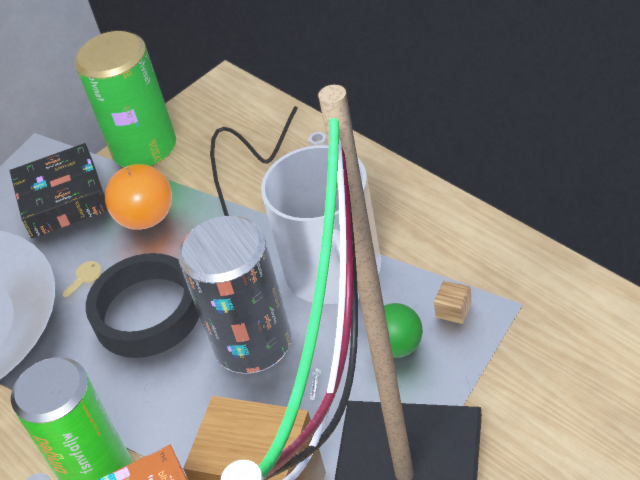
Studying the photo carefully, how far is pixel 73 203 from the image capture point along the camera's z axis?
101.8 centimetres

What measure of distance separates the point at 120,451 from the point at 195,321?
0.16 meters

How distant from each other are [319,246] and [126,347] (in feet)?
0.60

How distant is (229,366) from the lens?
881 millimetres

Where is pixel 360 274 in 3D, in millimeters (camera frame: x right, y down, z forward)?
(23, 19, 616)

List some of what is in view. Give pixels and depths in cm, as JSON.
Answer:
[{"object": "box", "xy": [58, 190], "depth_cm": 102.9}]

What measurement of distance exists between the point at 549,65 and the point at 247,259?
1804 mm

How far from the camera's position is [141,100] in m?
1.01

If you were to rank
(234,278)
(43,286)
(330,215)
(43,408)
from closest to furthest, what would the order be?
(330,215)
(43,408)
(234,278)
(43,286)

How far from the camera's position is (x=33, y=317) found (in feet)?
3.10

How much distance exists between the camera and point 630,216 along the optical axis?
2133 millimetres

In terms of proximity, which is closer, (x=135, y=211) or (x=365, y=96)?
(x=135, y=211)

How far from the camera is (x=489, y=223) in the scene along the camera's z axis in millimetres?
957

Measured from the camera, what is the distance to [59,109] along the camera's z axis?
141.4 centimetres

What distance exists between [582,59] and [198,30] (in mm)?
947

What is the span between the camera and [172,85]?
262.9 cm

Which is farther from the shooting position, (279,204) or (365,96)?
(365,96)

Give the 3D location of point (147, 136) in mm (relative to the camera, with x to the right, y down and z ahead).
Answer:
(-163, -98, 1041)
